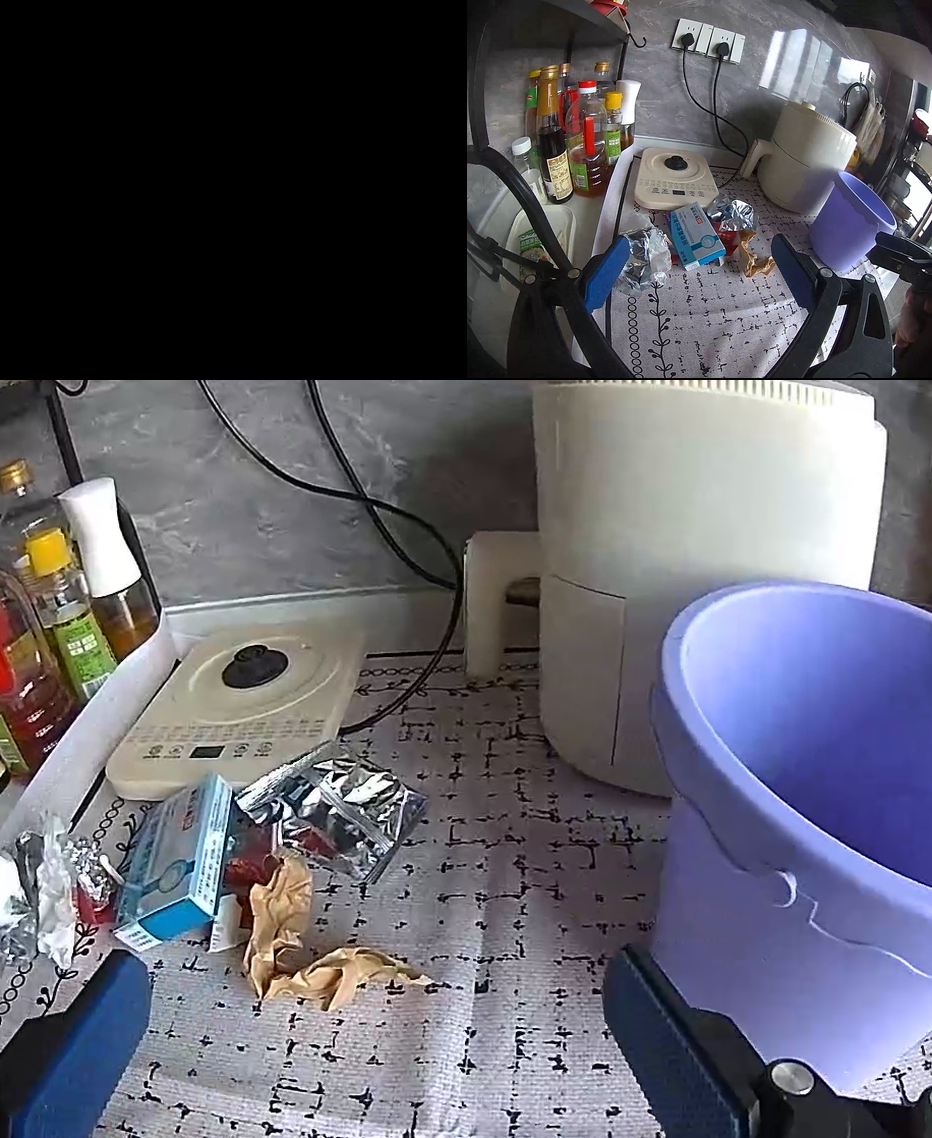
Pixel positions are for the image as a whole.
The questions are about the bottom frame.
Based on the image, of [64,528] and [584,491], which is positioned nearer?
[584,491]

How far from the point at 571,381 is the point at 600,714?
0.19m

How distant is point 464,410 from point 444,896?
369mm

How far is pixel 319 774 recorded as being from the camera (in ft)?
1.18

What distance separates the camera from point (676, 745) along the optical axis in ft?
0.59

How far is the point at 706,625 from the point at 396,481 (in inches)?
13.62

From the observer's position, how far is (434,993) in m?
0.29

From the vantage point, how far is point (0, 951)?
11.11 inches

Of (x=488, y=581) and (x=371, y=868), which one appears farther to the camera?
(x=488, y=581)

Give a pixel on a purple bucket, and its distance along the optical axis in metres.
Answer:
(882, 813), 0.276 metres

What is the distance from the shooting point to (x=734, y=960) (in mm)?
192

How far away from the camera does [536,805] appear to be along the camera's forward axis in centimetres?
39.1

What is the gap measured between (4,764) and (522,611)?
47.8cm

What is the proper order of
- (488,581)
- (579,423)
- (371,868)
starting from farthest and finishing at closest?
(488,581), (371,868), (579,423)

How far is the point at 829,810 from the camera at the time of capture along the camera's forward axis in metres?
0.30

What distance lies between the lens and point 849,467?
0.777ft

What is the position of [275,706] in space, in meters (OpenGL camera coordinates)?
(-0.140, 0.039, -0.447)

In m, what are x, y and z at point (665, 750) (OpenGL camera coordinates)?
(0.062, 0.003, -0.188)

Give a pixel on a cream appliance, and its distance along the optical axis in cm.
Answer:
[699,535], 27.4 cm
